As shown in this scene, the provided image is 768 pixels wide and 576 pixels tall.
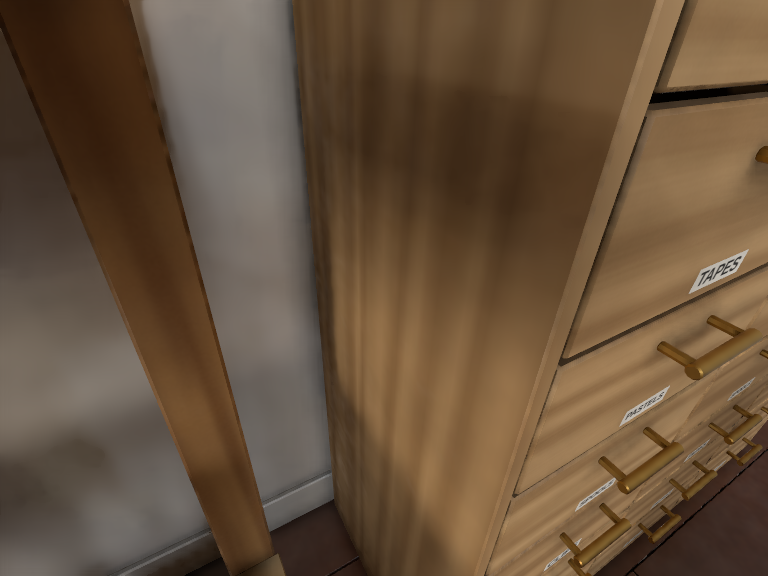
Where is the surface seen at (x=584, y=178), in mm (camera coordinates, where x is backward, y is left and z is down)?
(-159, -79, -43)

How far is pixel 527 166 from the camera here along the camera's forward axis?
7.15 inches

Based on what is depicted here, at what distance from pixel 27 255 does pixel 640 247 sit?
0.490 m

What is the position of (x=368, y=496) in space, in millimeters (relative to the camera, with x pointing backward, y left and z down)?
(-570, 22, 294)

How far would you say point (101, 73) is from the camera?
226mm

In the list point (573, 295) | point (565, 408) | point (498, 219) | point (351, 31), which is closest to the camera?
point (573, 295)

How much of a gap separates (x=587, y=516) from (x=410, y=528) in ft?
0.637

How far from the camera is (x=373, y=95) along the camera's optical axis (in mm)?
282

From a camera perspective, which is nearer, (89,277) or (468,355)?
(468,355)

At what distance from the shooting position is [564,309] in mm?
187

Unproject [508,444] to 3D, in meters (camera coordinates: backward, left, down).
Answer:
(-0.248, -0.076, 0.096)

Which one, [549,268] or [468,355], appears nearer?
[549,268]

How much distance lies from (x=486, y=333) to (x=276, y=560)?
0.510 m

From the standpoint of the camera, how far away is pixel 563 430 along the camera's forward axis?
26.8 cm

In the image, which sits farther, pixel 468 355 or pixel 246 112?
pixel 246 112

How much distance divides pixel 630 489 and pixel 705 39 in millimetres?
320

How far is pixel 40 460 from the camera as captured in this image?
0.482 meters

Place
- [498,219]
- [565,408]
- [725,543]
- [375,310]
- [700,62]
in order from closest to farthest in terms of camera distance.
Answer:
[700,62] → [498,219] → [565,408] → [375,310] → [725,543]

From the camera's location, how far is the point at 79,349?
0.441 meters

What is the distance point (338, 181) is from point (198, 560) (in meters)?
0.718

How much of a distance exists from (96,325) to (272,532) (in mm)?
549

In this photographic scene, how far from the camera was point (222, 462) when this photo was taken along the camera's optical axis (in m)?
0.422

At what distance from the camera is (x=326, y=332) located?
0.544m
